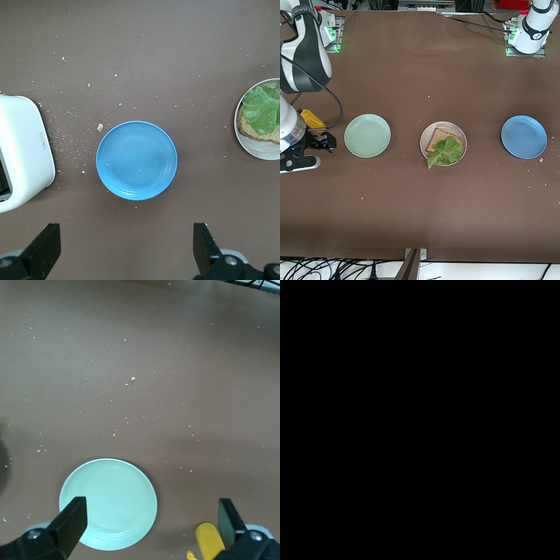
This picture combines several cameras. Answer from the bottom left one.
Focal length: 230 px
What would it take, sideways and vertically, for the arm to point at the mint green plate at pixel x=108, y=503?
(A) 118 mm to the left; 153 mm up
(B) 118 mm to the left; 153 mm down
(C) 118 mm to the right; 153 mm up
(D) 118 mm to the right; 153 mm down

(B)

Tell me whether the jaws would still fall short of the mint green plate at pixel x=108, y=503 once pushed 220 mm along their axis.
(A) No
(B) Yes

(B)

